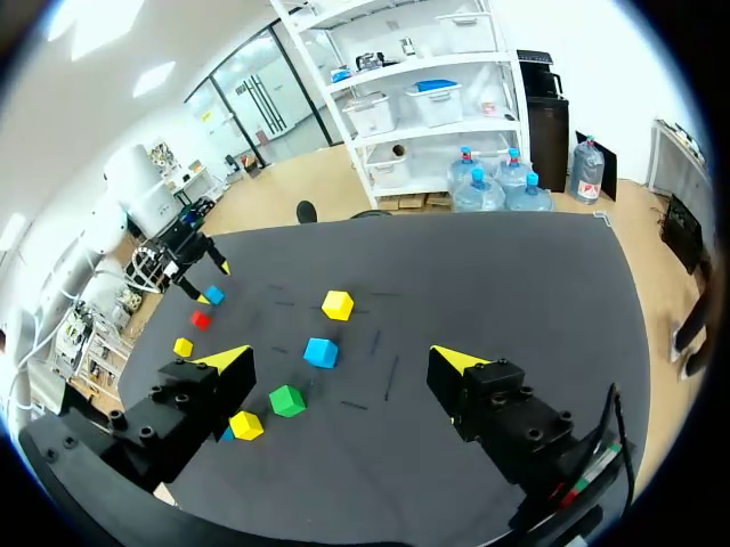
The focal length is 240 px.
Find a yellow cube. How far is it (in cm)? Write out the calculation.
Position in the image: (338, 304)
Opposite edges: (332, 318), (343, 291)
Size in the image = √((343 − 332)² + (318 − 291)²) = 29 px
Physical size ≈ 4.1 cm
Distance from the camera = focal length × physical size ÷ size in the image = 240 × 4.1 ÷ 29 = 33.9 cm
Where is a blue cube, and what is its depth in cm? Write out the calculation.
Position in the image: (321, 353)
Opposite edges: (305, 349), (335, 356)
Size in the image = √((335 − 305)² + (356 − 349)²) = 31 px
Physical size ≈ 3.9 cm
Distance from the camera = focal length × physical size ÷ size in the image = 240 × 3.9 ÷ 31 = 30.2 cm
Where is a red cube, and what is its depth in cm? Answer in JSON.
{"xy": [201, 319], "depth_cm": 44.3}
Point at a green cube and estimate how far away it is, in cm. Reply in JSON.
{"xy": [288, 403], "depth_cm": 24.8}
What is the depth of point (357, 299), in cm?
35.8
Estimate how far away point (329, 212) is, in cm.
211.3
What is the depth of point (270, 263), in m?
0.512
